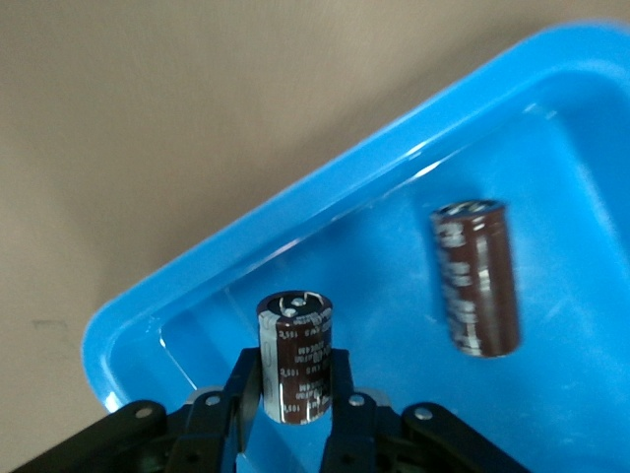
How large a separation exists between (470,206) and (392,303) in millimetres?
57

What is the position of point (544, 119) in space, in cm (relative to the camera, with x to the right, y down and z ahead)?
(9.3, -5.0, 15.5)

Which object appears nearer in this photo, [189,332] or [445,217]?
[445,217]

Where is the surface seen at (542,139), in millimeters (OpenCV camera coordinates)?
(93, -42, 157)

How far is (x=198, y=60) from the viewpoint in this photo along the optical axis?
0.542ft

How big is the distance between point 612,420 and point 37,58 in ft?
1.053

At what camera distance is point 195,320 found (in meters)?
0.192

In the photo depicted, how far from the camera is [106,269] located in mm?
195

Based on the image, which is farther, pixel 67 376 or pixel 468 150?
pixel 67 376

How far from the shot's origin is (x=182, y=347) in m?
0.197

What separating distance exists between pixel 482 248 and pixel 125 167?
0.535 ft

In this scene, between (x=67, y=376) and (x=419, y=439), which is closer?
(x=419, y=439)

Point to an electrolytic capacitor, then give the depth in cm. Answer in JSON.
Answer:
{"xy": [293, 358], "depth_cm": 13.6}

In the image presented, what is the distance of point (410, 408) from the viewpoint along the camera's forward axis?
114 mm

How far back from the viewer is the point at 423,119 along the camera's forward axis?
130 millimetres

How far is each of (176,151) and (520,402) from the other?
0.206 m

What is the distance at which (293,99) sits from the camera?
165 mm

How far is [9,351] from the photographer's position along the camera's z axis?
213mm
